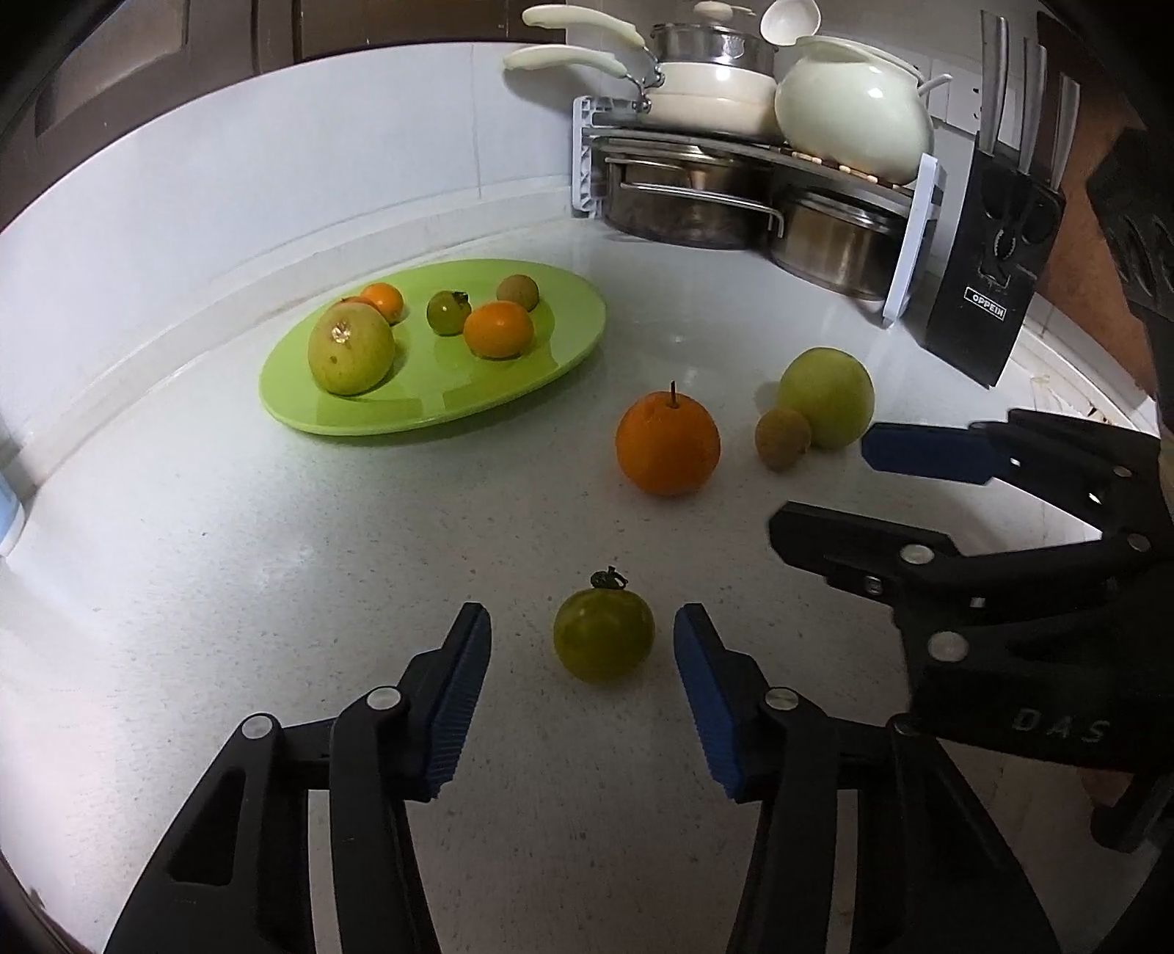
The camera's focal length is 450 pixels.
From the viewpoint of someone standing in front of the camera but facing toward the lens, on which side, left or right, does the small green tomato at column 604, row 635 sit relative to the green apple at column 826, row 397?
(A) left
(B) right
B
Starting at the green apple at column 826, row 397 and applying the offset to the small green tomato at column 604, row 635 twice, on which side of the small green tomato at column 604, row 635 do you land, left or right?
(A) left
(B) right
A
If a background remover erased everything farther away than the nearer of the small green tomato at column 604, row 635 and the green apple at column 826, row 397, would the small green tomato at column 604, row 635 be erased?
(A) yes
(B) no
B
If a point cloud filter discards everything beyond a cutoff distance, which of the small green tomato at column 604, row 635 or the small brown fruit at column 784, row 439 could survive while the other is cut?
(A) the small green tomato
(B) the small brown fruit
A
